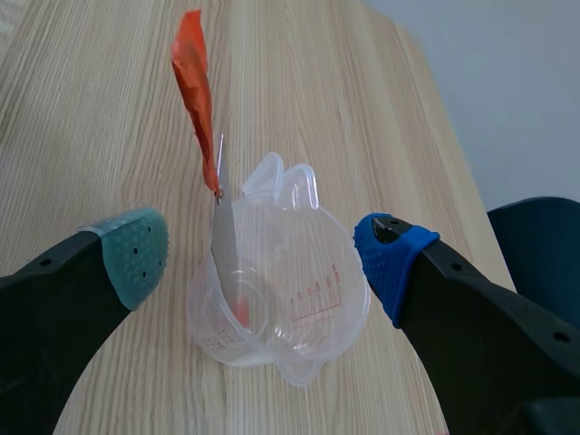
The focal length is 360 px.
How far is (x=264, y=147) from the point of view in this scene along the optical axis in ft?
1.12

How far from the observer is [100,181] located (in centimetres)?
24.4

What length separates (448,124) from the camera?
1.911 feet

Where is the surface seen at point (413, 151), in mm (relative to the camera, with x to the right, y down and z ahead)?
(161, -87, 482)

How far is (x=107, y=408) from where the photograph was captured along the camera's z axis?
0.19 metres

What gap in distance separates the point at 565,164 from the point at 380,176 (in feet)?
1.46

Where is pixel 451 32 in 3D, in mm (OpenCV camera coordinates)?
(304, -358, 683)

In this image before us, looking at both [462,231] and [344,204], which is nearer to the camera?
[344,204]

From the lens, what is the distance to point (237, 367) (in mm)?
232

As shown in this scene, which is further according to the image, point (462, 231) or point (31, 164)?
point (462, 231)

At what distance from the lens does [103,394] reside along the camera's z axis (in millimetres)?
191

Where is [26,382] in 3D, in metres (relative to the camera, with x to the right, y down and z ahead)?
(-0.057, 0.036, 0.075)

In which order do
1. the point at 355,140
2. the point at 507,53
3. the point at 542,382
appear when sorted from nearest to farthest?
the point at 542,382 → the point at 355,140 → the point at 507,53

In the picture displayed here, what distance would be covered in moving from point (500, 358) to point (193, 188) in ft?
0.81

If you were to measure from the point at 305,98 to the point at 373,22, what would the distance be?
1.031ft

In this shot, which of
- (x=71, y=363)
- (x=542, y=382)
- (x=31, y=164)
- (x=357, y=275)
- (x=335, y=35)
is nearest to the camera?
(x=542, y=382)

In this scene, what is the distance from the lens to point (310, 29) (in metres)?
0.49

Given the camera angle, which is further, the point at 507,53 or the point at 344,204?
the point at 507,53

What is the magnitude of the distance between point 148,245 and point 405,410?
0.26 meters

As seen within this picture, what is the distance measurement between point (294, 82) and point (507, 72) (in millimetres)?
468

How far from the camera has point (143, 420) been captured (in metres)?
0.20

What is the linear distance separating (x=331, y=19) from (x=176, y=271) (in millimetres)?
468

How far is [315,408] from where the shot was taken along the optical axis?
0.25m
